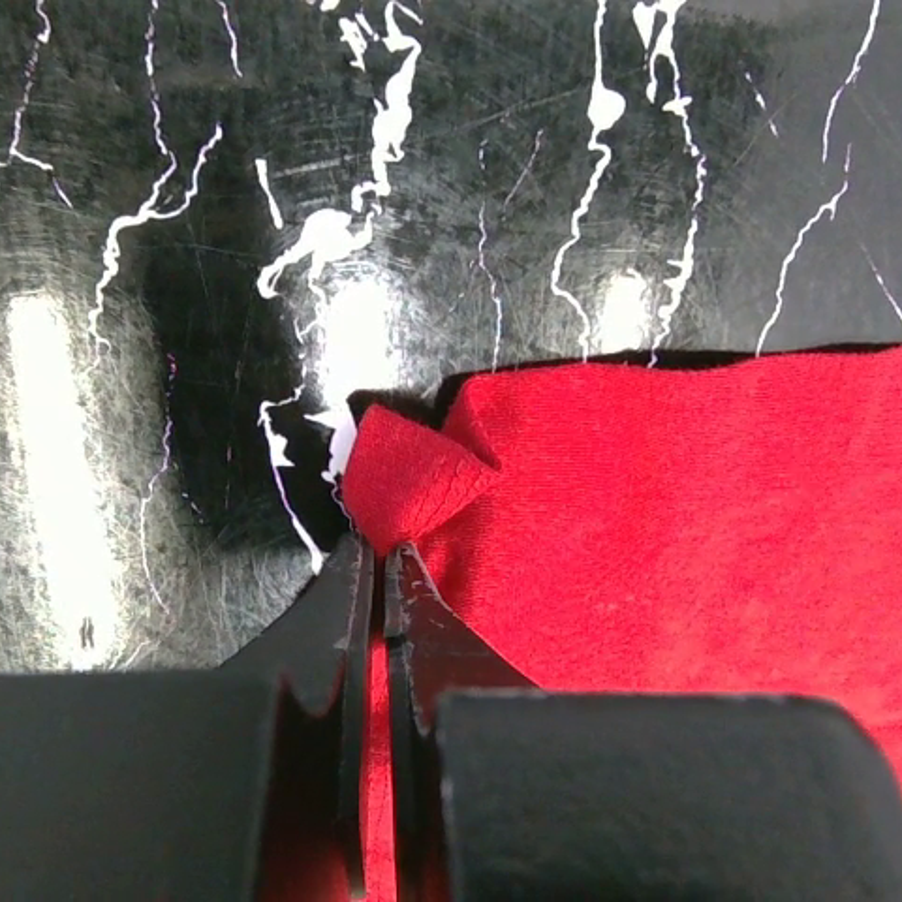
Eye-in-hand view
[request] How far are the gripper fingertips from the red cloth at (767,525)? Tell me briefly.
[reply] Something like 9.9 cm.
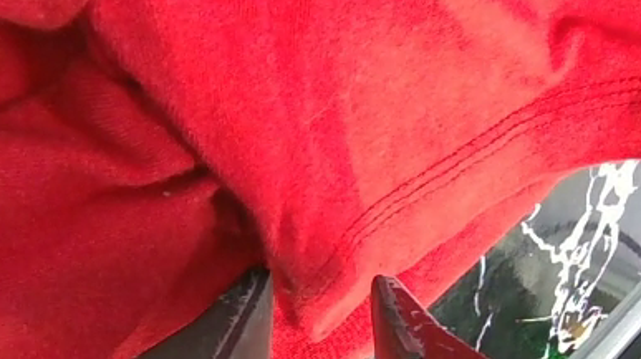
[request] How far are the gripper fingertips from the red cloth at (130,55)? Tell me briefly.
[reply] Something like 7.6 cm.
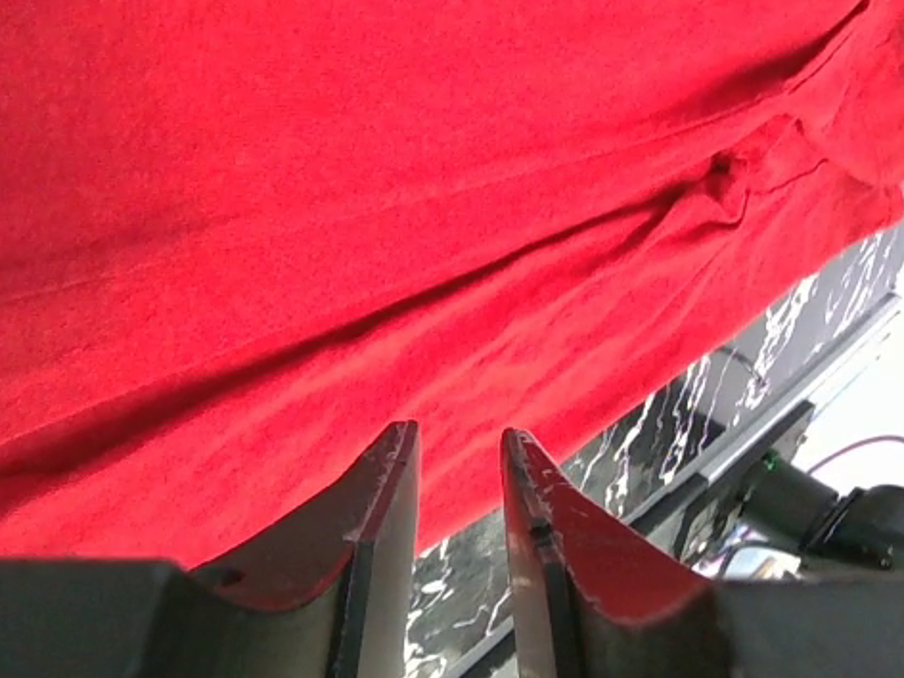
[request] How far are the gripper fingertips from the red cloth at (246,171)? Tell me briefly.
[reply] Something like 7.7 cm.
